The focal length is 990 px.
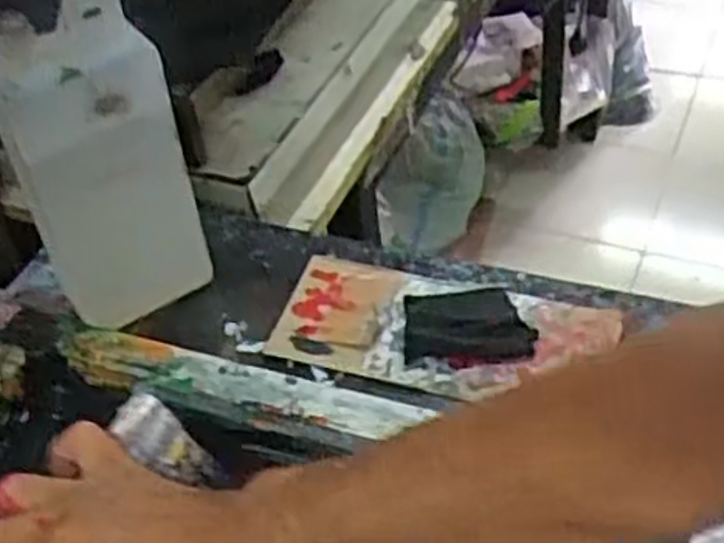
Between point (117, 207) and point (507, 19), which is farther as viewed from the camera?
point (507, 19)

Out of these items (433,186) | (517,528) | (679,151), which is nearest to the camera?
(517,528)

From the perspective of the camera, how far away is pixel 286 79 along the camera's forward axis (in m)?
0.859

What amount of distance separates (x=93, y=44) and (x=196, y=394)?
206 millimetres

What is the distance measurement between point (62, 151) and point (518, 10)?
1285 mm

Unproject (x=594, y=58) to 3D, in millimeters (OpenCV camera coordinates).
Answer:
(409, -375, 1749)

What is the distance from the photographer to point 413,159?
5.050 feet

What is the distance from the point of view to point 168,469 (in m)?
0.525

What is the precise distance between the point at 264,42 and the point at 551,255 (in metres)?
1.076

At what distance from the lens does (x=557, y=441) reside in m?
0.398

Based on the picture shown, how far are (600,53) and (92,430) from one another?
1.483 metres

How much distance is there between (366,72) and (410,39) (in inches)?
3.20

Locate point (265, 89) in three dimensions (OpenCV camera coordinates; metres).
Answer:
(-0.081, -0.153, 0.834)

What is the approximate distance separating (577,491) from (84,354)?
328 mm

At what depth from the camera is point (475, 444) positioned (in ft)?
1.323

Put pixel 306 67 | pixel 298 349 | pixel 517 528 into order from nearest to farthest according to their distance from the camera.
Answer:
pixel 517 528
pixel 298 349
pixel 306 67

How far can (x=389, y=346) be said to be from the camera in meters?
0.635

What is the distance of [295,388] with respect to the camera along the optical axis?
0.569 m

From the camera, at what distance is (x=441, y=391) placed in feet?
2.003

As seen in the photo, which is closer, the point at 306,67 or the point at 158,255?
the point at 158,255

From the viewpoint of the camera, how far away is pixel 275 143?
81.4cm

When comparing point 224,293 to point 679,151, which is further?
point 679,151

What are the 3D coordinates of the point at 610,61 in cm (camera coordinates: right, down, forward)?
(45.4, -38.4, 181.9)
